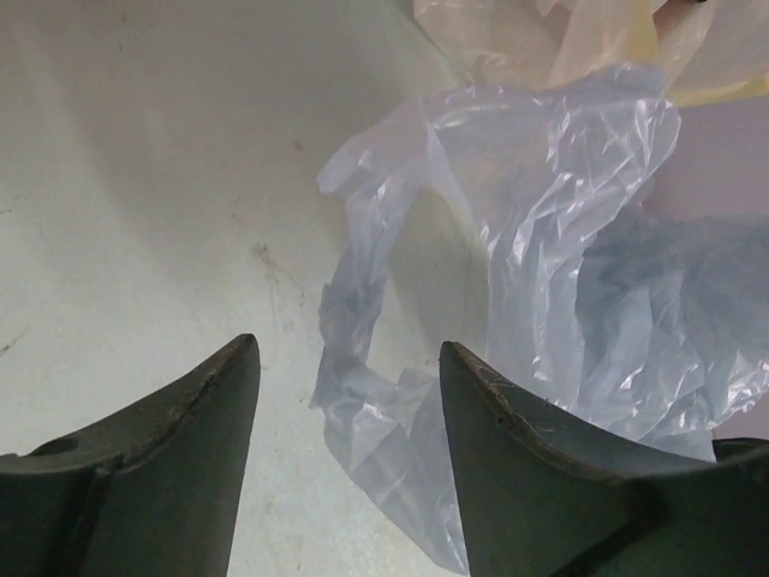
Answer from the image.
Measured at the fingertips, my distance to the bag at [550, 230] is 6.7 centimeters.
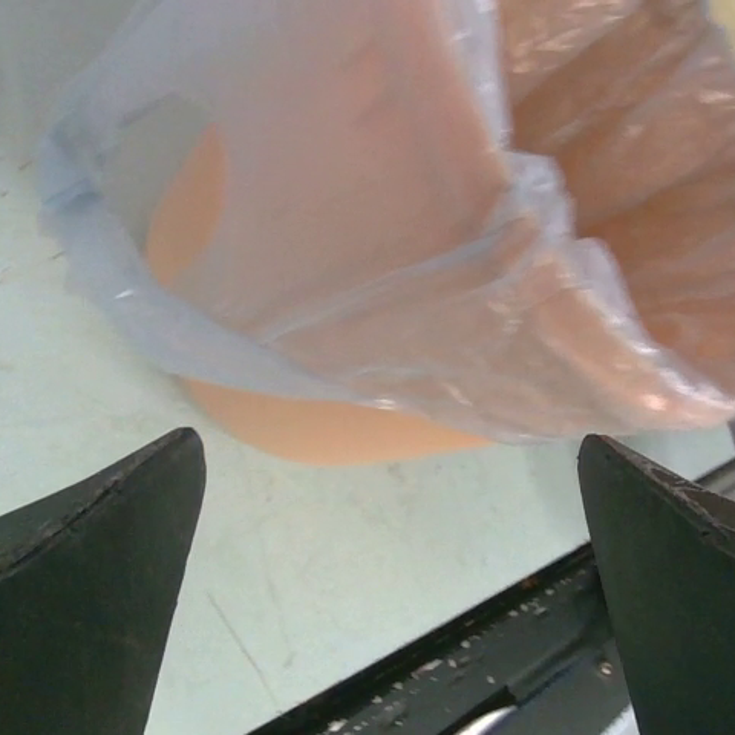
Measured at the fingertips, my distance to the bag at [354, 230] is 7.0 centimeters.
